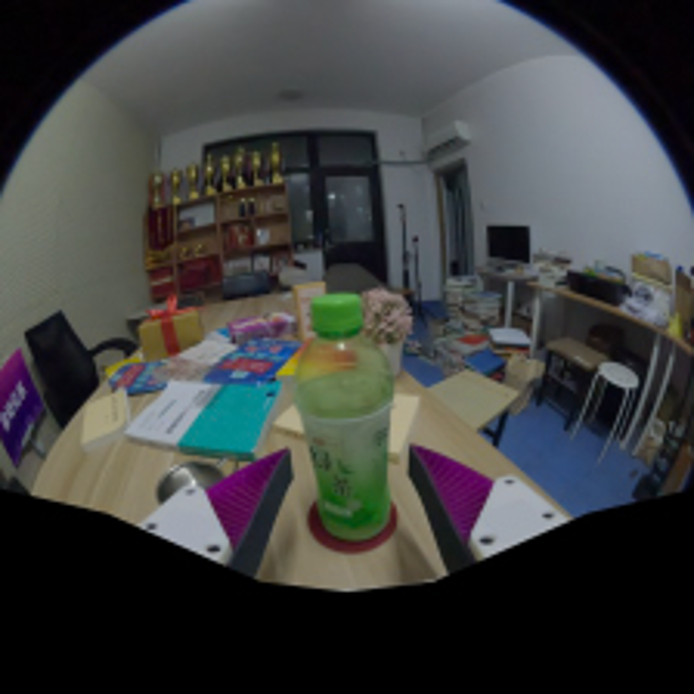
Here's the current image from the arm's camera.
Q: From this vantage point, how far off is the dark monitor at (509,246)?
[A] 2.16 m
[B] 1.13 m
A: A
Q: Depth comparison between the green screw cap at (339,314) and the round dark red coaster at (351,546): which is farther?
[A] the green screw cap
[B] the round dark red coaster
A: B
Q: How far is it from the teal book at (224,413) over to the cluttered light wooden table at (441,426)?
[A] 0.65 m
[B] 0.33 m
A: B
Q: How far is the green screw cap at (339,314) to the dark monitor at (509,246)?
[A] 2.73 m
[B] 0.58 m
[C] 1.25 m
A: A
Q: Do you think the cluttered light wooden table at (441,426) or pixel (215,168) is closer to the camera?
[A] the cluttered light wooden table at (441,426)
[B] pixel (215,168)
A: A
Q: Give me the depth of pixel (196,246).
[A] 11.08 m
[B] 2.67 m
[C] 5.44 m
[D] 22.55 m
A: B
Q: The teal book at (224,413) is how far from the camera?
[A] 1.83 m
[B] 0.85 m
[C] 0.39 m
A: C
